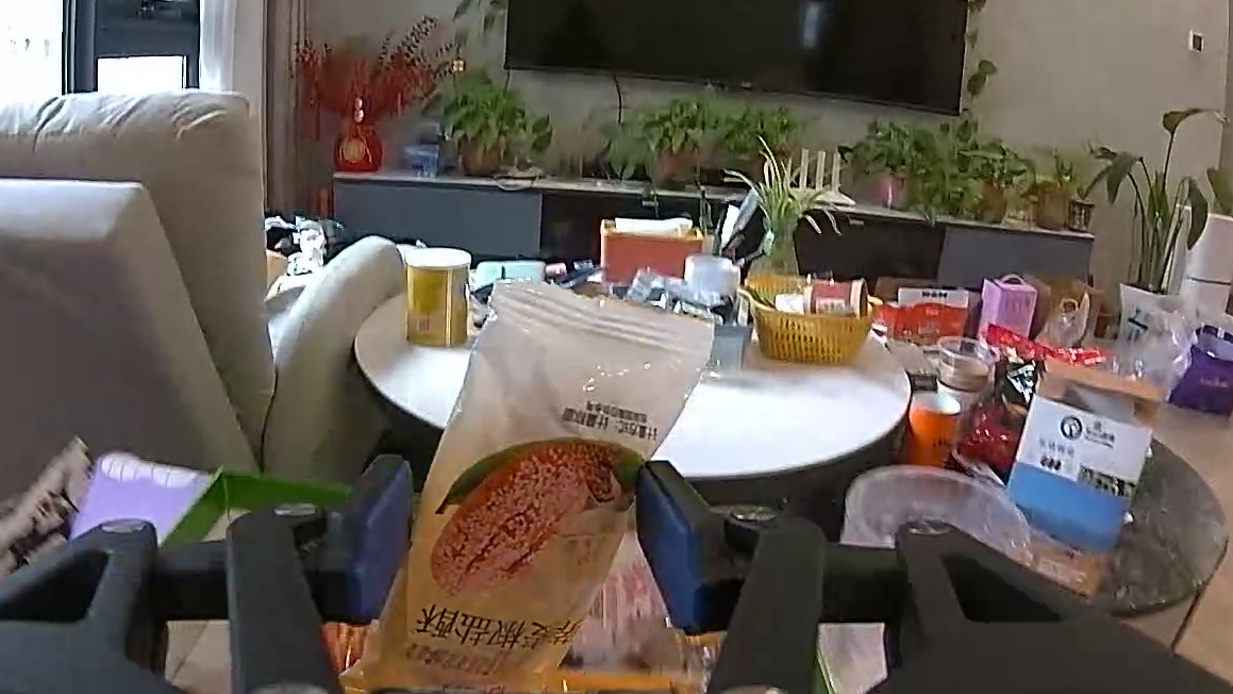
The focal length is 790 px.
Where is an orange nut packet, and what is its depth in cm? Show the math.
Pixel: (577, 387)
Edges: (431, 467), (621, 540)
Size in the image = sqrt((621 - 431)^2 + (540 - 467)^2) = 204 px
Real size ≈ 3.4 cm
Distance from the camera = focal length * real size / size in the image = 790 * 3.4 / 204 = 13.2 cm
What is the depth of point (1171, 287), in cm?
230.8
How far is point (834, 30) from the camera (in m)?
2.37
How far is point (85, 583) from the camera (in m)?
0.07
